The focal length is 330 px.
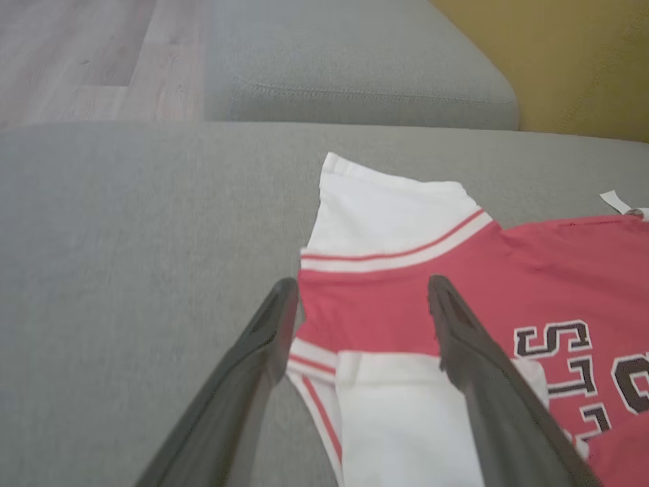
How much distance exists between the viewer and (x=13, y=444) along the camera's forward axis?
0.538ft

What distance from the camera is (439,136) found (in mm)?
389

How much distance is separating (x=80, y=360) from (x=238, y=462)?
178mm

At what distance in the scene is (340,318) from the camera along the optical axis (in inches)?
8.38

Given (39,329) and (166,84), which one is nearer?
(39,329)

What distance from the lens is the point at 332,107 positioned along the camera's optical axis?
0.515 m

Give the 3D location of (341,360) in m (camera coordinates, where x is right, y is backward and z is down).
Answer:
(0.010, -0.193, 0.069)

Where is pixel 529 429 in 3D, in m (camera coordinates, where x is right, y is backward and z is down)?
(0.037, -0.053, 0.033)

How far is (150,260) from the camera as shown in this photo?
9.23 inches

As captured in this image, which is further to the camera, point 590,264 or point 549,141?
point 549,141

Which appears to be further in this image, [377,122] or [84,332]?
[377,122]

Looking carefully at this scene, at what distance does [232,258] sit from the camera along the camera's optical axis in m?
0.239

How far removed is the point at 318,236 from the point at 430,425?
147 millimetres

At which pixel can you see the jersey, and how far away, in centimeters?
[571,270], 25.0 centimeters

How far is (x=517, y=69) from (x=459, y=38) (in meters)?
0.144

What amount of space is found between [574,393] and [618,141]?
49.8 cm

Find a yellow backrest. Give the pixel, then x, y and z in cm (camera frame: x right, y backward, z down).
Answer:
[591, 54], at (45.0, -50.8, -32.2)

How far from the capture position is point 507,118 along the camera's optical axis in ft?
1.969

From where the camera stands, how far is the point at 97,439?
0.549 ft
